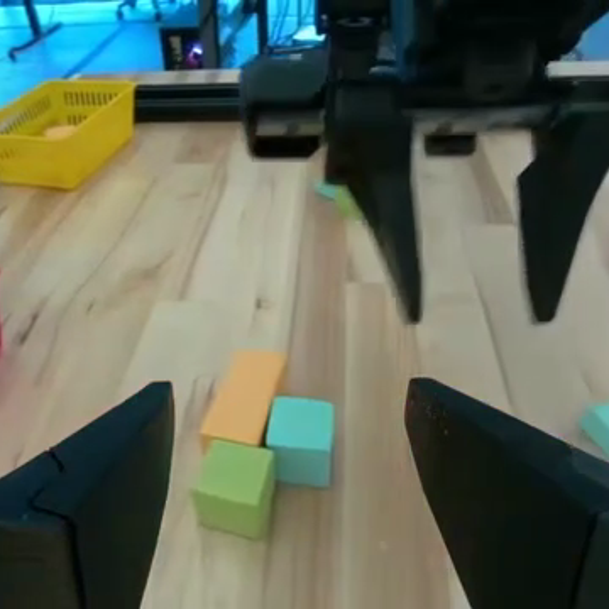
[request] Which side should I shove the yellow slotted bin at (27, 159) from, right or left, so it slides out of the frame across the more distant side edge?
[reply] left
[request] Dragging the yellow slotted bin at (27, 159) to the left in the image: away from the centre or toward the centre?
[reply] away from the centre
